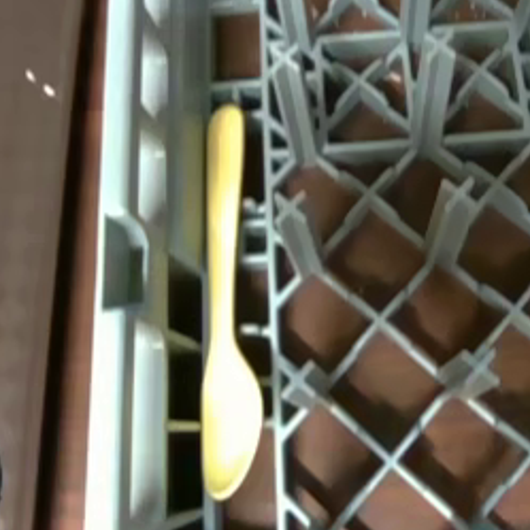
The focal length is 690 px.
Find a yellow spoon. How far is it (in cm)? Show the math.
Pixel: (230, 394)
Edge pixels: (232, 107), (232, 494)
Size in the image = 494 − 107 = 387 px
Actual size ≈ 15.6 cm
Distance = focal length × actual size / size in the image = 690 × 15.6 / 387 = 27.8 cm
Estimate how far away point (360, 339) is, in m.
0.28
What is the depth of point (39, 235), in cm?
31.7
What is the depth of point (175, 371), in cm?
25.4
